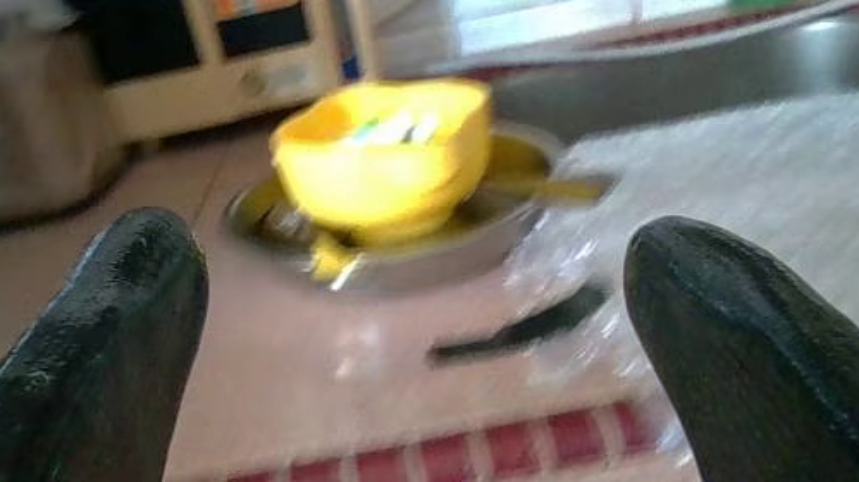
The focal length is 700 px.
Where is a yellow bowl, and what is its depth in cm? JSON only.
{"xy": [391, 191], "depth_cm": 30.6}
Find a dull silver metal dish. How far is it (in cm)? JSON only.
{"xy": [422, 267], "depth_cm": 29.0}
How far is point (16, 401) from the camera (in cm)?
6.1
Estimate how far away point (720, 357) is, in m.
0.081
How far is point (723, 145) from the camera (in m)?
0.330
